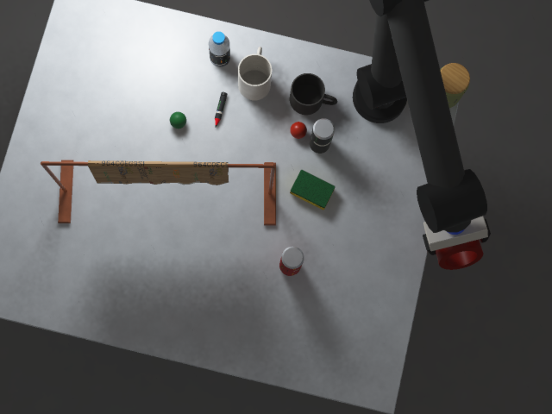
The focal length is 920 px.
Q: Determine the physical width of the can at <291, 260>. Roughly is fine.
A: Probably around 5 cm.
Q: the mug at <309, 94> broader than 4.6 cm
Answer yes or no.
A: yes
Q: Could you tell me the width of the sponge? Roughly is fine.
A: I'd estimate 9 cm.
